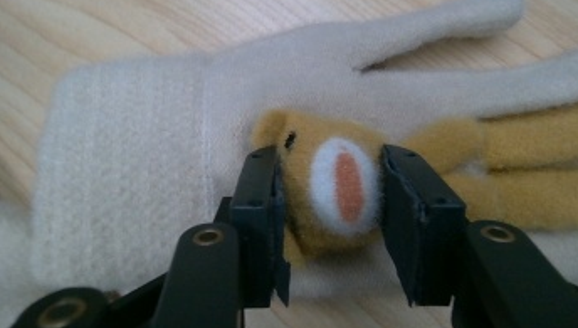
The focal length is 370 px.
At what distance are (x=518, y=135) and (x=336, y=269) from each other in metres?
0.067

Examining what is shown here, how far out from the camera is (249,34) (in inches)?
5.49

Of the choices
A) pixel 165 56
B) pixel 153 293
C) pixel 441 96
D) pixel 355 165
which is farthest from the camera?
pixel 165 56

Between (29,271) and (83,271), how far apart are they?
0.018 m

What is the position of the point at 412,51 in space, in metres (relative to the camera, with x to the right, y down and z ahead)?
(0.047, -0.043, 0.136)

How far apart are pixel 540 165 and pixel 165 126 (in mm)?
113

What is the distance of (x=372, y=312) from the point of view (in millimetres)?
116

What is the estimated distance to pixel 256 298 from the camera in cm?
7.3

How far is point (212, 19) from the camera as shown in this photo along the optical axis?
0.465 feet

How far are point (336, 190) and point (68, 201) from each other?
8.0 centimetres

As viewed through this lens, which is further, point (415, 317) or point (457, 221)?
point (415, 317)

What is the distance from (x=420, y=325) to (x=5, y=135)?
157 mm

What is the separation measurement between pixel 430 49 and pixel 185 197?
10.4cm

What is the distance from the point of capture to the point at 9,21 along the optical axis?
14.4 centimetres

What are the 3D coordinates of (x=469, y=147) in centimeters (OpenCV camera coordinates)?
(5.0, -0.5, 9.9)

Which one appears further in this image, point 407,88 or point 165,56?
point 165,56

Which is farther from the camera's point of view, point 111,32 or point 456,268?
point 111,32

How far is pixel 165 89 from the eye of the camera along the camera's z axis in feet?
0.394

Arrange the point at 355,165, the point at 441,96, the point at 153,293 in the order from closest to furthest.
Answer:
1. the point at 153,293
2. the point at 355,165
3. the point at 441,96

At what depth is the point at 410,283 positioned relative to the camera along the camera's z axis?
7.4cm

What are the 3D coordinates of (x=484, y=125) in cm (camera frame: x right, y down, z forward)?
(5.8, -1.1, 10.5)

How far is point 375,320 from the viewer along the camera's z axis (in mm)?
116

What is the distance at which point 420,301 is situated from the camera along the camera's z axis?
0.240 feet
